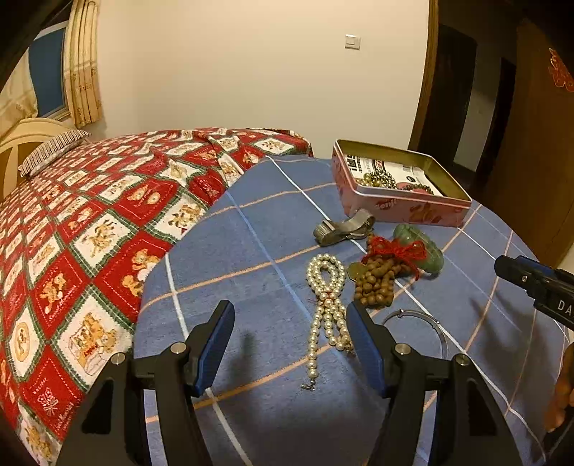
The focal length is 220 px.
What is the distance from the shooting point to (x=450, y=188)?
0.288 meters

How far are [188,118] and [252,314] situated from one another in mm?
1851

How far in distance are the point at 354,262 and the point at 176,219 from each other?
21.6 cm

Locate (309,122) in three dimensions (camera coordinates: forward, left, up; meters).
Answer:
(1.253, -0.129, 0.801)

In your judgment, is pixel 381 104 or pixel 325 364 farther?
pixel 381 104

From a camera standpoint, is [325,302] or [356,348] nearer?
[356,348]

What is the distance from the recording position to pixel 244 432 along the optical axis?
9.4cm

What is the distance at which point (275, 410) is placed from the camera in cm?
10.8

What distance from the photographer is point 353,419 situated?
0.343ft

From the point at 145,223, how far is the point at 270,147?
0.306 metres

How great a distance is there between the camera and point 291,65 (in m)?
1.015

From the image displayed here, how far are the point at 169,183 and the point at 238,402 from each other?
298 millimetres

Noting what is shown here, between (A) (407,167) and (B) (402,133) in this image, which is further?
(B) (402,133)

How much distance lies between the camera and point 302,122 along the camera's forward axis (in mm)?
1268

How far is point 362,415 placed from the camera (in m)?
0.106

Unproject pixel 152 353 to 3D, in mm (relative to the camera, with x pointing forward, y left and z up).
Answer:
(119, 96, -74)

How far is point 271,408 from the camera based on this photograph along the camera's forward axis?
0.109 metres

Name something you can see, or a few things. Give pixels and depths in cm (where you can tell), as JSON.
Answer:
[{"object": "thin wire bangle", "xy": [420, 323]}, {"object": "red patterned cover", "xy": [90, 215]}, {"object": "metal clasp", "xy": [341, 226], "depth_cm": 22.7}, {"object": "pearl strand", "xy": [325, 308]}, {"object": "green bangle", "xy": [423, 247]}, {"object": "dark bracelet", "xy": [415, 186]}]
